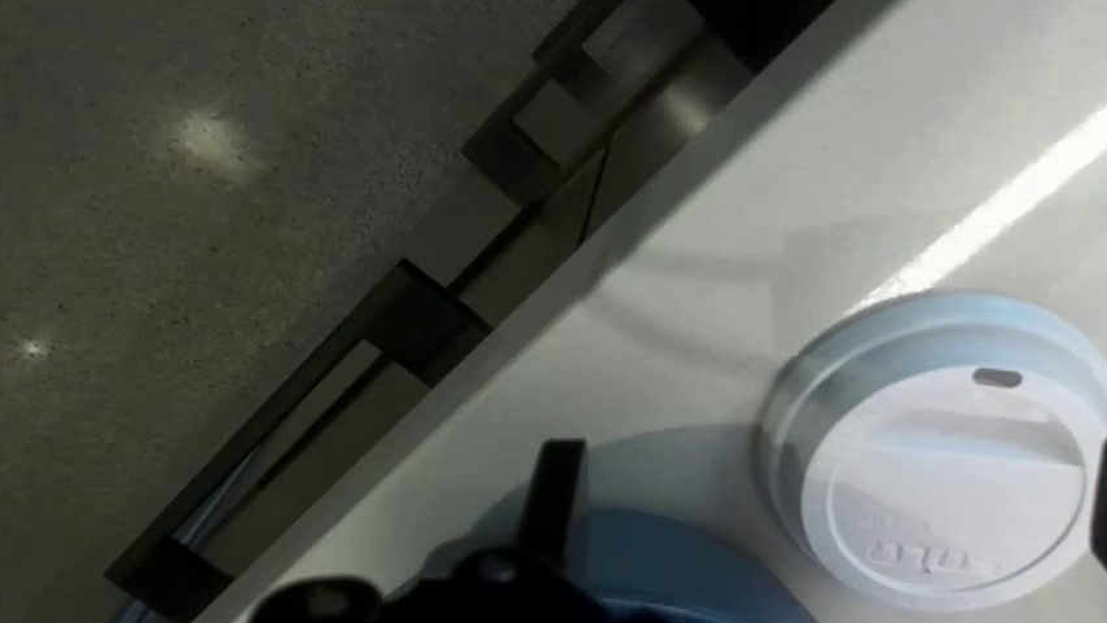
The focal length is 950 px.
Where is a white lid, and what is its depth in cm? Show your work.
Location: (950, 469)
Edge pixels: (880, 599), (990, 296)
Size in pixels = √((990 - 880)² + (599 - 296)²) = 322 px
Physical size ≈ 8.2 cm
Depth = focal length · physical size / size in pixels = 950 · 8.2 / 322 = 24.2 cm
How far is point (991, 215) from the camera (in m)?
0.218
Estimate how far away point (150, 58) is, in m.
1.072
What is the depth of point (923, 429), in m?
0.226
